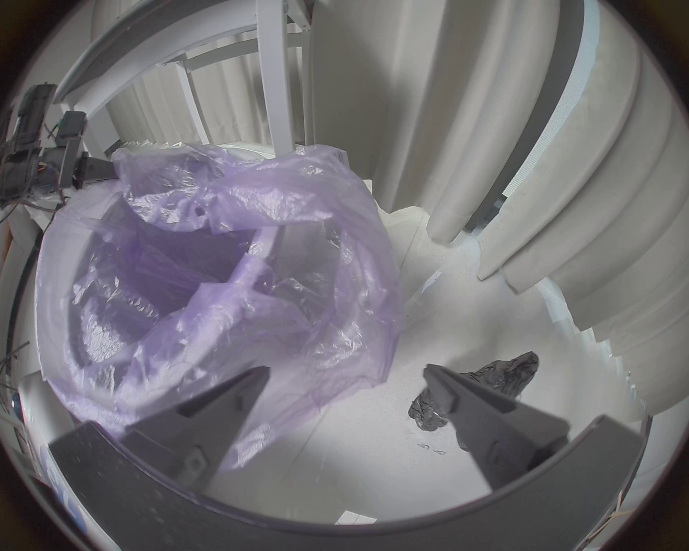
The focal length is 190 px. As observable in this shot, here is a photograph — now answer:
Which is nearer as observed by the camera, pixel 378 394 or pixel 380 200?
pixel 378 394

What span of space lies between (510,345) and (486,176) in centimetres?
33.0

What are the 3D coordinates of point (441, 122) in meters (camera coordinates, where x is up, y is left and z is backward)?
(0.256, -0.162, -0.234)

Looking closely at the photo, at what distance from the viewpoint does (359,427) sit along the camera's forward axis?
229 mm

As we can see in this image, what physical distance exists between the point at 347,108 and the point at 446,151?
0.690ft

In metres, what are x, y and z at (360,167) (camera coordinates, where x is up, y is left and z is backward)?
(0.269, -0.040, -0.421)

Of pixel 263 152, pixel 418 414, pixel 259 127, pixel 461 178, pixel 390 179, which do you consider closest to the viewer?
pixel 418 414

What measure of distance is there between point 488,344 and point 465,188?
293mm

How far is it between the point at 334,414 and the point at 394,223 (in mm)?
412

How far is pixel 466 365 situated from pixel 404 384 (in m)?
0.12

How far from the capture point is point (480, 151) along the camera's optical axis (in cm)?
19.9

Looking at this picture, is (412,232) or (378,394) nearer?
(378,394)

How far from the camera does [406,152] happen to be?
28.1cm

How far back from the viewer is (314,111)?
295mm

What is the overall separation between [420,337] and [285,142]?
355 mm

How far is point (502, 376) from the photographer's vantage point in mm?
139

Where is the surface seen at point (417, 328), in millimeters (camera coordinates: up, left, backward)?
(-94, -129, -312)

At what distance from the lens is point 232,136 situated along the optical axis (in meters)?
0.54

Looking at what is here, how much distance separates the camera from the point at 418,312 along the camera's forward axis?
0.33 meters

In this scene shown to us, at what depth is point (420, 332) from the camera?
0.31 metres

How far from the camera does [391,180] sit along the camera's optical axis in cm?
34.5

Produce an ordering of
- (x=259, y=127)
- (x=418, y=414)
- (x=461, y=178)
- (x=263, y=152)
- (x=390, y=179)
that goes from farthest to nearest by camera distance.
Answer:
(x=263, y=152)
(x=259, y=127)
(x=390, y=179)
(x=461, y=178)
(x=418, y=414)

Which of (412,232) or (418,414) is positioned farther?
(412,232)
